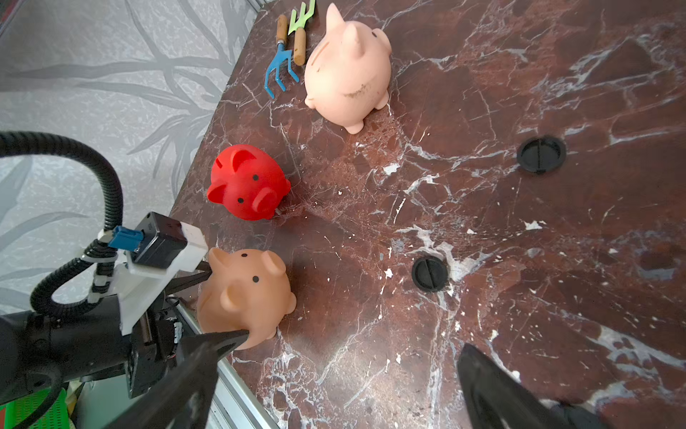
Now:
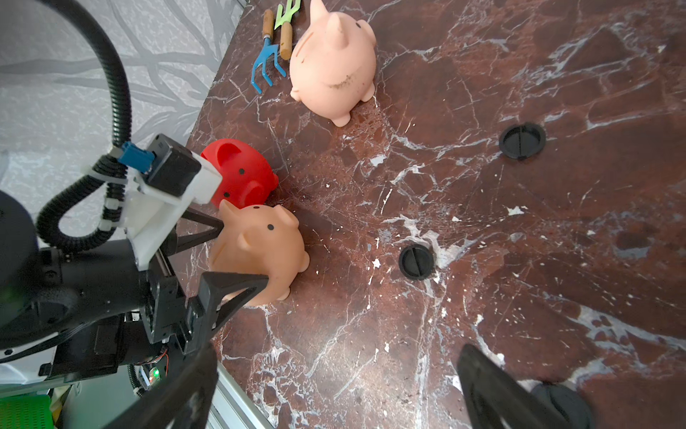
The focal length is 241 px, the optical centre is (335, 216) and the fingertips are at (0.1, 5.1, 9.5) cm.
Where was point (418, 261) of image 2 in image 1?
[432, 273]
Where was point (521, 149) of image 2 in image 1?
[540, 162]
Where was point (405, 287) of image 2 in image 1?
[418, 299]
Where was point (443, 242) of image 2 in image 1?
[457, 255]
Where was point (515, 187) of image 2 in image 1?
[533, 201]
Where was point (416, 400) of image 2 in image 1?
[428, 414]
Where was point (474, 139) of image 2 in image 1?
[491, 150]
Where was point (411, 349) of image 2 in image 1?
[423, 361]
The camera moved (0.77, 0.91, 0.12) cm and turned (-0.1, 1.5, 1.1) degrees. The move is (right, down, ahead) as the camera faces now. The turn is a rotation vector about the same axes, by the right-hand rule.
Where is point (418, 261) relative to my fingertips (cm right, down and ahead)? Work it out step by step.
In image 1: (432, 273)
Lens distortion: small
Corrected for the turn = (432, 273) rotated by (0.1, -1.5, -1.1) degrees = (426, 270)
Parallax in y = 270 − 261 = 9 px, too small to triangulate
Estimated depth ≈ 25.6 cm
Right of the camera ≈ 8.9 cm
Down from the camera ≈ 4.5 cm
From the fingertips = (right, down, depth) − fingertips = (8.9, 4.5, 25.6) − (0.1, 5.1, 9.5) = (8.8, -0.6, 16.1) cm
Would the fingertips close on that exact spot? no
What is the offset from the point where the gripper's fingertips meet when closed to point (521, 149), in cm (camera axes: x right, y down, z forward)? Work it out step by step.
In image 1: (540, 162)
Lens distortion: small
Corrected for the turn = (540, 162) rotated by (0.1, -1.5, -1.1) degrees = (528, 159)
Parallax in y = 159 − 149 = 10 px
Pixels from centre = 159 − 216 = -57 px
Depth = (focal length × move down − pixels from centre × move ahead) / parallax = (241 × 0.91 − (-57) × 0.12) / 10 = (219.31 − (-6.84)) / 10 = 226.15 / 10 = 22.6 cm
Right of the camera ≈ 17.5 cm
Down from the camera ≈ -5.9 cm
From the fingertips = (right, down, depth) − fingertips = (17.5, -5.9, 22.6) − (0.1, 5.1, 9.5) = (17.4, -11.0, 13.1) cm
Would the fingertips close on that exact spot? no
